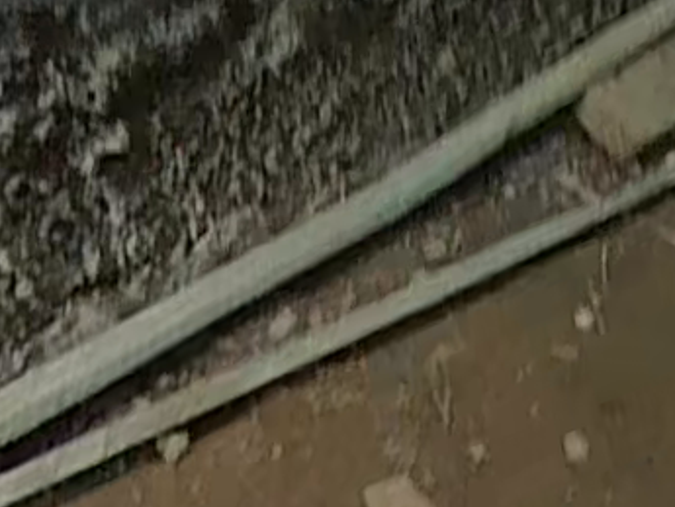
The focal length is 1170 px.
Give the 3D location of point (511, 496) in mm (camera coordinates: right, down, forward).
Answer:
(117, 163, 792)

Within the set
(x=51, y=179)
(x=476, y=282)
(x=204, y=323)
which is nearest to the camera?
(x=51, y=179)

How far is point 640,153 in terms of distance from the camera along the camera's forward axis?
1099 millimetres

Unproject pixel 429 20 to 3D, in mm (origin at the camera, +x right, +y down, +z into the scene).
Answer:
(75, -191, 954)

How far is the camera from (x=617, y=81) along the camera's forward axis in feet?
3.686

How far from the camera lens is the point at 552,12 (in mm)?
1065

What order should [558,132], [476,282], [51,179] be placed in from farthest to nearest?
[558,132] > [476,282] > [51,179]

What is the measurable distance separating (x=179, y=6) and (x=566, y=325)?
1.287 feet

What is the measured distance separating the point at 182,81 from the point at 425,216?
25.7 cm

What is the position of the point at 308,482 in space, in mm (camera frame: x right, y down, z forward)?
(-19, 152, 789)

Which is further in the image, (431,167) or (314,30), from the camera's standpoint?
(431,167)

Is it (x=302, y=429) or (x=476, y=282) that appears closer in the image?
(x=302, y=429)

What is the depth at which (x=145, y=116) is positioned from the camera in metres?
0.804

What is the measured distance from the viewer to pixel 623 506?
2.629ft

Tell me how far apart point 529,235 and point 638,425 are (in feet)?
0.625

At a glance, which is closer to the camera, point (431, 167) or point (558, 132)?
point (431, 167)

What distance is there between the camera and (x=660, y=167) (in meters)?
1.105

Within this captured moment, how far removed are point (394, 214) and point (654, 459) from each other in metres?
0.277

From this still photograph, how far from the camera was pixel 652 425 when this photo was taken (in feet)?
2.798

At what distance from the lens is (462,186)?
988 mm

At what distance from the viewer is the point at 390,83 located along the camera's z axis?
0.968m

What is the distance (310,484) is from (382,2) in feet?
1.200

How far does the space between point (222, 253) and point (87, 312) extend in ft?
0.366
